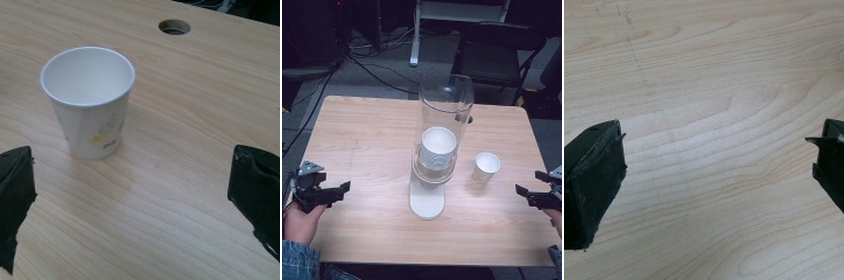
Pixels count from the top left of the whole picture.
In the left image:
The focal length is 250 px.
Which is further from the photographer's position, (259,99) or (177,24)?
(177,24)

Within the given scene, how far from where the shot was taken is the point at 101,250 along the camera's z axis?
187mm

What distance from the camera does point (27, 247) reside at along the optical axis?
0.182 m

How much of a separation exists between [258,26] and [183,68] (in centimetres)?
17.2

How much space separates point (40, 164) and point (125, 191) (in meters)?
0.083

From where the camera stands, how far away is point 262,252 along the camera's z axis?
20.0cm

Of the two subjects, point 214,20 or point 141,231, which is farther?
point 214,20

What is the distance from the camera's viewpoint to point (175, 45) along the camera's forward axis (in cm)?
36.9

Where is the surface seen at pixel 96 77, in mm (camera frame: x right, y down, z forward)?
(-39, -55, 222)

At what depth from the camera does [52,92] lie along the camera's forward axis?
0.195 meters

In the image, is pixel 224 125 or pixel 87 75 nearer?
pixel 87 75

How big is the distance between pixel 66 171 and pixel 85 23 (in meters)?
0.269

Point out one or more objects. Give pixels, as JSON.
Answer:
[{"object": "cup", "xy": [89, 98]}]

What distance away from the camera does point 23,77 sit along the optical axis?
30.3 cm

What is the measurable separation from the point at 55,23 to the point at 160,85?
0.212 m

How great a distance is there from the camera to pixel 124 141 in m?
0.252

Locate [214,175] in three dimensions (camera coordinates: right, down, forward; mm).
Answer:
(65, 32, 237)

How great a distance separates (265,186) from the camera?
0.267 ft
